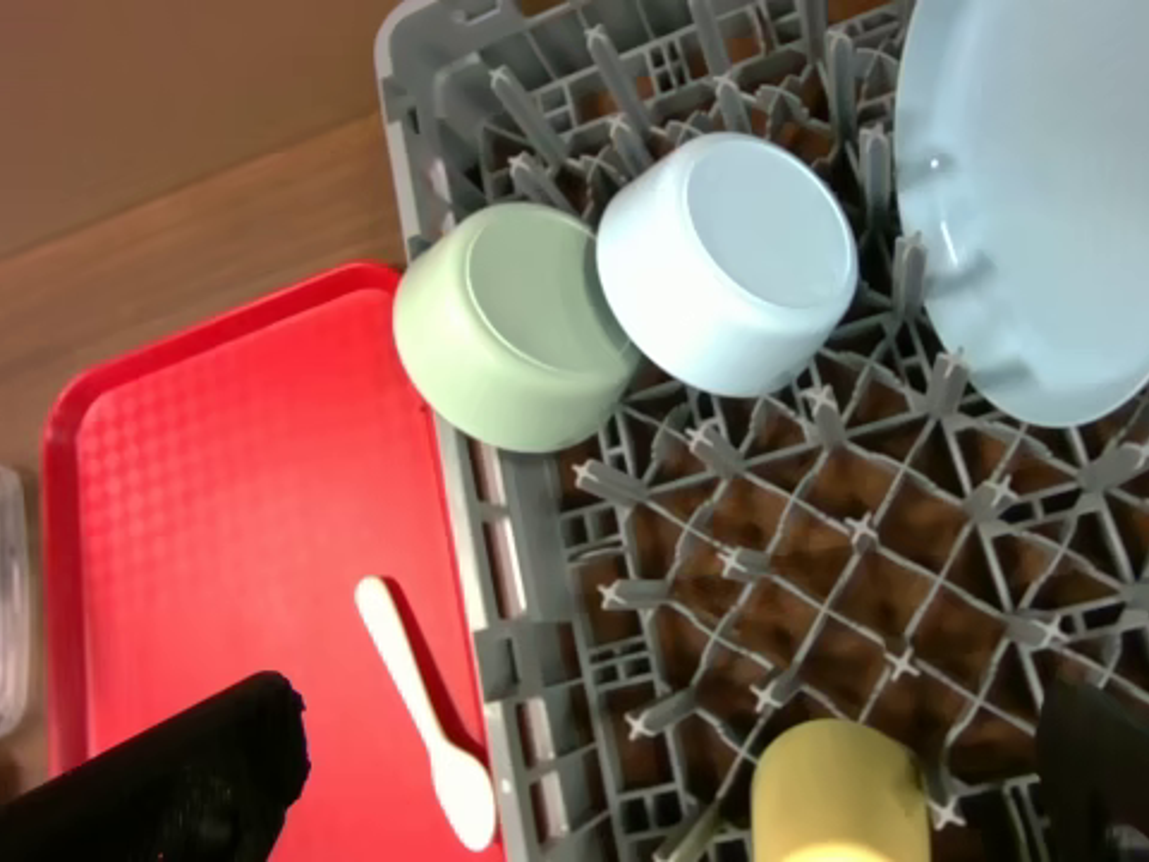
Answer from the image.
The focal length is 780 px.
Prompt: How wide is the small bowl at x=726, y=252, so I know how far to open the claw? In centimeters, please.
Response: 10.2 centimeters, roughly.

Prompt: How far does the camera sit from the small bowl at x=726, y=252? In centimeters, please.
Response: Somewhere near 30.9 centimeters.

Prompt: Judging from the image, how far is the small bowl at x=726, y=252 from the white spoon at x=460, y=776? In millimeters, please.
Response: Just about 298 millimeters.

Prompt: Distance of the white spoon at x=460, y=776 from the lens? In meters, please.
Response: 0.402 meters or so.

